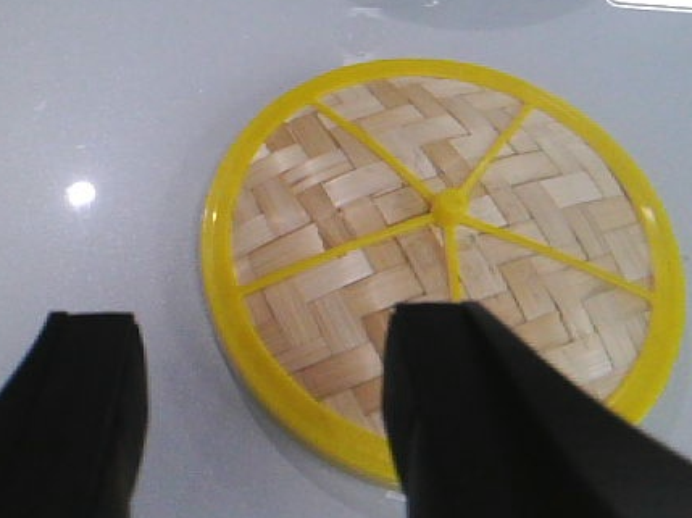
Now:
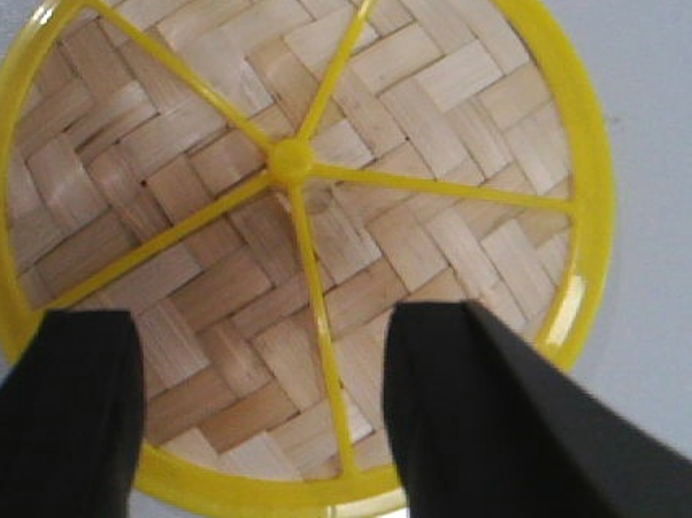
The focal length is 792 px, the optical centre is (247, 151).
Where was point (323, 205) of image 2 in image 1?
[467, 246]
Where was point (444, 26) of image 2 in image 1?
[561, 158]
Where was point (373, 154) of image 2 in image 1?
[506, 221]
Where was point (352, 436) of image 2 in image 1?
hidden
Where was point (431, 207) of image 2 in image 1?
[547, 266]
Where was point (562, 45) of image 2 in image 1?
[647, 190]
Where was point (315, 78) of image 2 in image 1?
[469, 167]
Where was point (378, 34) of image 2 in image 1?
[514, 151]
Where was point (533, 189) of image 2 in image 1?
[622, 276]
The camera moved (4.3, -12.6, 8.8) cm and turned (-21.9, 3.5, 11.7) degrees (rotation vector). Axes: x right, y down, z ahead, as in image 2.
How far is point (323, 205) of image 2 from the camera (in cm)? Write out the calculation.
Match in image 1: (467, 246)
Lens distortion: small
Without the rotation = (467, 246) rotated by (21.9, -3.5, -11.7) degrees = (406, -103)
Disparity in y = -103 - 205 = -308 px
Pixels from centre = -103 - 151 = -254 px
Depth = (focal length * move down - pixels from centre * move ahead) / disparity = (792 * (-12.6) - (-254) * 8.8) / (-308) = (-9979.2 - (-2235.2)) / (-308) = -7744 / (-308) = 25.1 cm
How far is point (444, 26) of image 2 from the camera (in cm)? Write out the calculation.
Match in image 1: (561, 158)
Lens distortion: small
Without the rotation = (561, 158) rotated by (21.9, -3.5, -11.7) degrees = (493, -220)
Disparity in y = -220 - 26 = -246 px
Pixels from centre = -220 - 151 = -371 px
Depth = (focal length * move down - pixels from centre * move ahead) / disparity = (792 * (-12.6) - (-371) * 8.8) / (-246) = (-9979.2 - (-3264.8)) / (-246) = -6714.4 / (-246) = 27.3 cm
